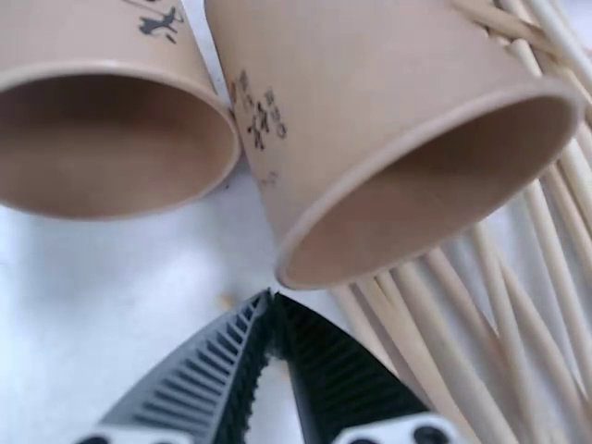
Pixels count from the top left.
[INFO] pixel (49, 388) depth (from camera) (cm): 14
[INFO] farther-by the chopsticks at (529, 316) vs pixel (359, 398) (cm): 4
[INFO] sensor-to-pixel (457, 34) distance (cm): 8
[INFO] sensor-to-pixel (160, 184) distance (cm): 15
